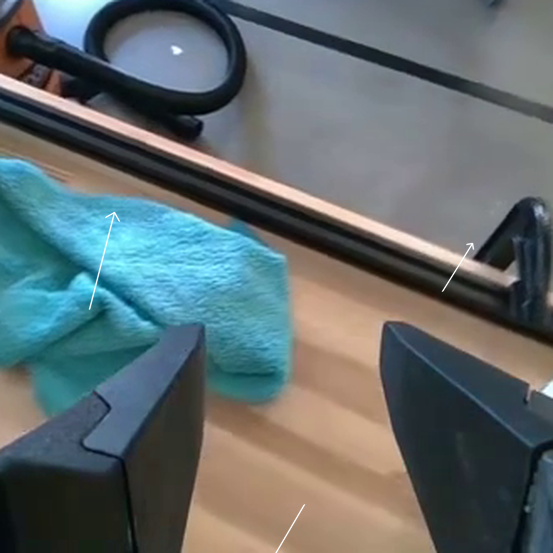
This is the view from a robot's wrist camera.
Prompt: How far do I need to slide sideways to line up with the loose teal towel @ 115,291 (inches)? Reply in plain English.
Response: It's 3.7 inches left.

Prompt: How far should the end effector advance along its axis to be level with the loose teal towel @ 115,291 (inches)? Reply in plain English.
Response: Close to 8.4 inches.

